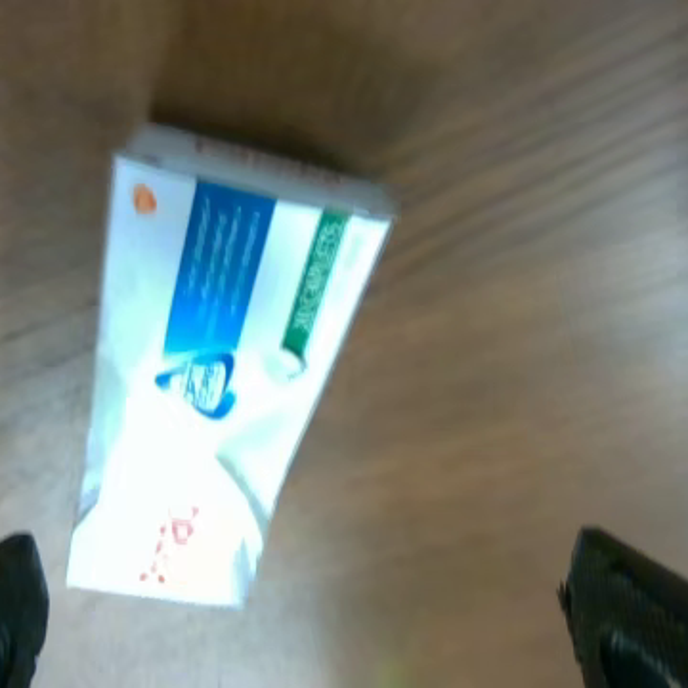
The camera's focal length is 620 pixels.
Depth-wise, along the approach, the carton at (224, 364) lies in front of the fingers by 42 mm.
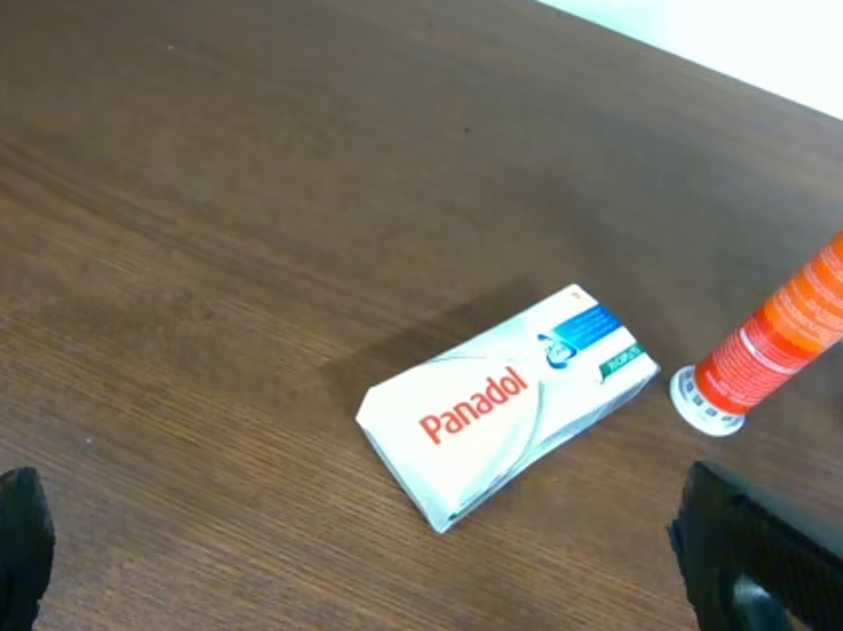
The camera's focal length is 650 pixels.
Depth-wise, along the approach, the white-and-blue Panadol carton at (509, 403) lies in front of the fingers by 122 mm.
